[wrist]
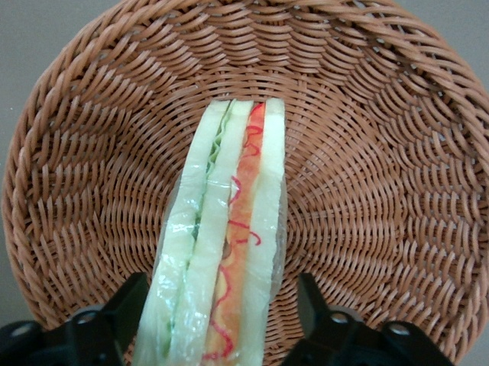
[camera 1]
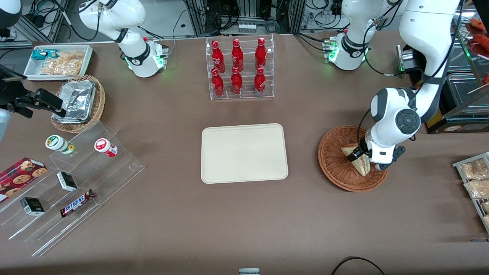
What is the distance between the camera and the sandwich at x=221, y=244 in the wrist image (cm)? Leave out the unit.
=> 12.7
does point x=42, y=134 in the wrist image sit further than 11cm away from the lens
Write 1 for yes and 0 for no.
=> 1
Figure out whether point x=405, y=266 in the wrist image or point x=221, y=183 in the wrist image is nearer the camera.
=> point x=221, y=183 in the wrist image
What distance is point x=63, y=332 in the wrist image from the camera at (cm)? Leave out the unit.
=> 10.3
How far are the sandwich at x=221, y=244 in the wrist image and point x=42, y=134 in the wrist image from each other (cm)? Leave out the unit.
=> 12.1
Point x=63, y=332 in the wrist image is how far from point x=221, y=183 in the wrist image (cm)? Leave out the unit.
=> 8.4
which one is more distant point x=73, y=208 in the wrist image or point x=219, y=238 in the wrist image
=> point x=73, y=208 in the wrist image
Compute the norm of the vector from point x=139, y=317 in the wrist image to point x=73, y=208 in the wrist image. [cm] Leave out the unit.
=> 10.1
